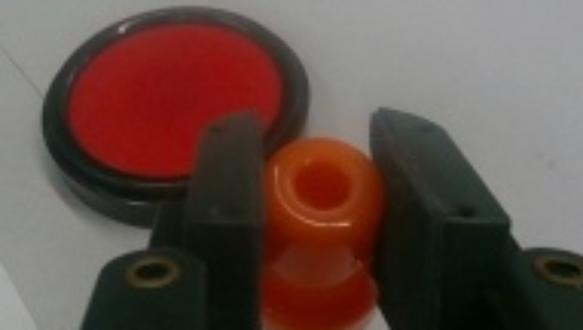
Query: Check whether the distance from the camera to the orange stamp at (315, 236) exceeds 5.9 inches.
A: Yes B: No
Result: B
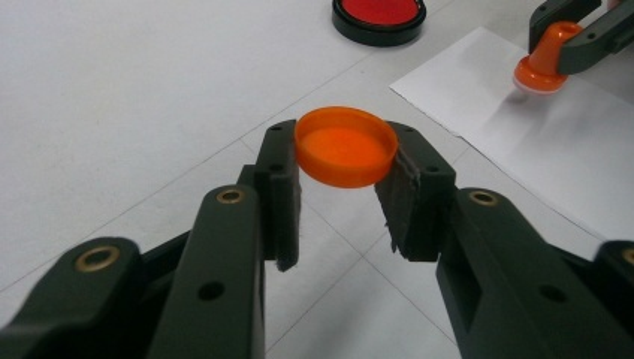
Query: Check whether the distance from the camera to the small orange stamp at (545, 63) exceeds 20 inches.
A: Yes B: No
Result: B
